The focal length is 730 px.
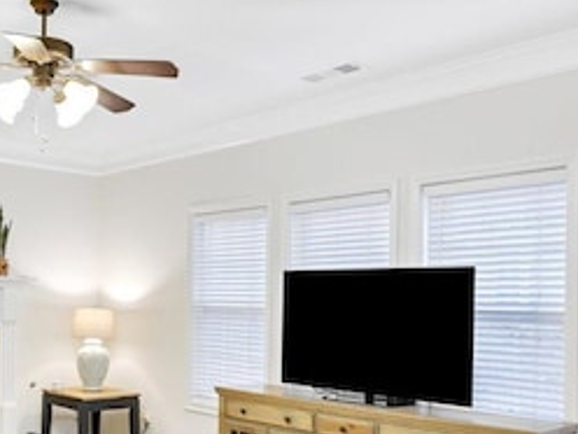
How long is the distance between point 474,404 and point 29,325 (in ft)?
12.0

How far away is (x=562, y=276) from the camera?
4071mm

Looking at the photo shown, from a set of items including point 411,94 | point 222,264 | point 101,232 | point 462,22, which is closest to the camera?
point 462,22

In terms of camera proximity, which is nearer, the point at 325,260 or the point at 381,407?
the point at 381,407

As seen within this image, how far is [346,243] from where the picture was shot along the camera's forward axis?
16.0 feet

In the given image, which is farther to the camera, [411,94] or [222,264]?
[222,264]

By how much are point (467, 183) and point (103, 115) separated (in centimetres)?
242

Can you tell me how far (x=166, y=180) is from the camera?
19.8 ft

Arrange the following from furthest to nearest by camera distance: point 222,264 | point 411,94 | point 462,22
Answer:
1. point 222,264
2. point 411,94
3. point 462,22

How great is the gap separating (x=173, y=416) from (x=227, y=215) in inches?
66.7

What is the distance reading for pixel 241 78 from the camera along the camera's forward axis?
14.7 ft

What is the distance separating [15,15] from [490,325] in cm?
297

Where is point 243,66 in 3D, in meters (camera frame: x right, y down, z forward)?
(-0.28, -0.84, 4.27)

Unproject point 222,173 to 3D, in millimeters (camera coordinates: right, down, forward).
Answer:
(-523, -320, 5597)

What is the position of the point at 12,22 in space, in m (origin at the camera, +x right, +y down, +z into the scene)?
(-1.32, -0.93, 3.40)

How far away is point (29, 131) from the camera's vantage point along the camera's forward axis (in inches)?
216

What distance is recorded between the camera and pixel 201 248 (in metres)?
5.76

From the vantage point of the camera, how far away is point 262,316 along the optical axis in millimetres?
5319

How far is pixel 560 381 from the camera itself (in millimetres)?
4024

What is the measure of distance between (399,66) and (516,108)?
0.65m

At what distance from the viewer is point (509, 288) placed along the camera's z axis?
424 cm

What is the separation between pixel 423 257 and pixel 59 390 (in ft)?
10.4

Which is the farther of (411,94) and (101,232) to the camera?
(101,232)
